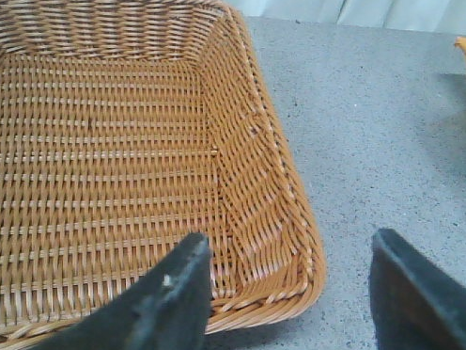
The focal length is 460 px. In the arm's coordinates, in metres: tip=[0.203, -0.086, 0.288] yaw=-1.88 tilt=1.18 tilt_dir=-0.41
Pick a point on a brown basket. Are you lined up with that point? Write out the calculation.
Brown basket: at (137, 138)
Where the gripper would land, going straight down: below the image
Offset right in the image ≈ -0.079 m
Offset up in the image ≈ 0.214 m
Image right, in the arm's axes = (cos(yaw), sin(yaw)) = (cos(-1.88), sin(-1.88)) = (-0.304, -0.953)
Image up, in the arm's axes = (-sin(yaw), cos(yaw)) = (0.953, -0.304)
Move = offset right × image right + offset up × image up = -0.079 × (-0.304, -0.953) + 0.214 × (0.953, -0.304) = (0.228, 0.010) m
New position = tip + move = (0.203, -0.086) + (0.228, 0.010) = (0.431, -0.076) m
Distance to move = √(0.228² + 0.010²) = 0.228 m
Lined up (within 0.02 m)? 0.228 ≥ 0.02, so no
